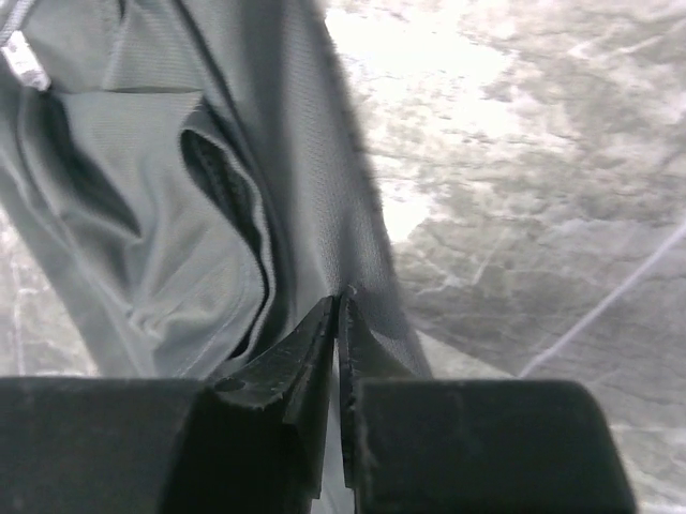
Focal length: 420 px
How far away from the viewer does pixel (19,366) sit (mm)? 376 millimetres
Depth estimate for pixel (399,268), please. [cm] 14 centimetres
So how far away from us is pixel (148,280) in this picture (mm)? 196 millimetres
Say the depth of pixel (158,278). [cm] 19 centimetres
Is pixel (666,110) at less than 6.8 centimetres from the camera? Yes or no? no
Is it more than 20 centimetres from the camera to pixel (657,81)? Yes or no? no
